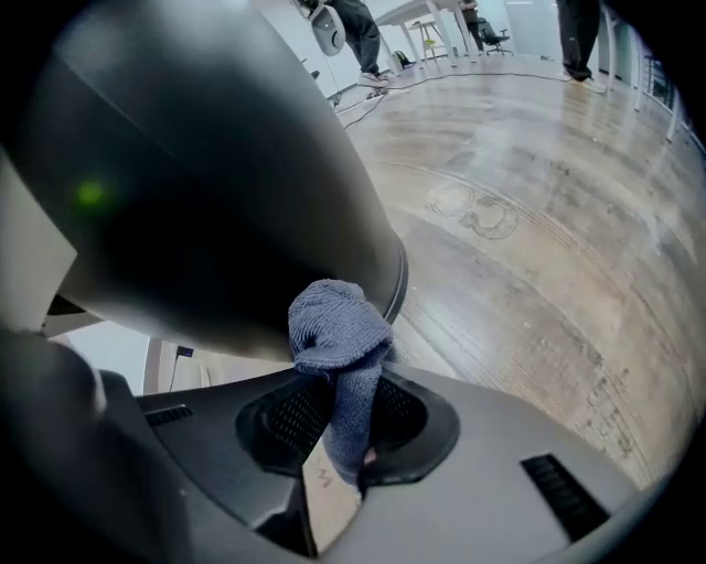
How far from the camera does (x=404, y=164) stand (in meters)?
0.26

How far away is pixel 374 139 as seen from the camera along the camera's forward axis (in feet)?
1.22

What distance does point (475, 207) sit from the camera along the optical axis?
162 mm

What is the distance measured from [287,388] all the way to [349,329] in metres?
0.04

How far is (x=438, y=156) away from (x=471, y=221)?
0.528 ft

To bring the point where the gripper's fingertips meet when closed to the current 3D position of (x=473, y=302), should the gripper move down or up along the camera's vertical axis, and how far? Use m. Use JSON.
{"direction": "up", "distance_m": 0.033}

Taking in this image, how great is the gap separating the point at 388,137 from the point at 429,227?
33.9 centimetres

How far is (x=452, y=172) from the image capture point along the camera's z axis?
0.656 feet

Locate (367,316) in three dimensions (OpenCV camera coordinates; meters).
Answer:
(0.008, 0.019, 0.083)

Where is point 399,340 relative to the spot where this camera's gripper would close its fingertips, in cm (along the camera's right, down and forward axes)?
(5.3, 0.5, 4.2)

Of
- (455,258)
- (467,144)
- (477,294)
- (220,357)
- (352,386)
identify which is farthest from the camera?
(220,357)

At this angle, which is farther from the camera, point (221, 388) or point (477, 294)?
point (477, 294)

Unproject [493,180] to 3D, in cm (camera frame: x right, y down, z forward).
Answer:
(19.0, -13.3, 16.3)

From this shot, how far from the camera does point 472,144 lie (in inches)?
8.09

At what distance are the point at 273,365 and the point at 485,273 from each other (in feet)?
0.91

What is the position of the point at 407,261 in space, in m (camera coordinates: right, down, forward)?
(0.062, -0.020, 0.178)

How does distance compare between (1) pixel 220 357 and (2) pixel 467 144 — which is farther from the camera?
(1) pixel 220 357

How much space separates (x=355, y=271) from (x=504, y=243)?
0.508 feet

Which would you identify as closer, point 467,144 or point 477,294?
point 477,294

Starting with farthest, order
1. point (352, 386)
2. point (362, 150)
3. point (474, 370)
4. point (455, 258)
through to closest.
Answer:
point (362, 150) → point (455, 258) → point (474, 370) → point (352, 386)

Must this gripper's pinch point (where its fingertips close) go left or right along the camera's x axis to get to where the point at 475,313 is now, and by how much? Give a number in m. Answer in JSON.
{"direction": "right", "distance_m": 0.116}

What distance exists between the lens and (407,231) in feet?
0.64

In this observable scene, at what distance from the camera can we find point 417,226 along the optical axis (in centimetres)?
19.1

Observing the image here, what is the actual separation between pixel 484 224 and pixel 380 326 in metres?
0.17

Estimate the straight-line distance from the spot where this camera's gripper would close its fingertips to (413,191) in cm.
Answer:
23.6

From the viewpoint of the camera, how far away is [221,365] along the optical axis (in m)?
0.27

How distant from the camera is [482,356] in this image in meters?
0.11
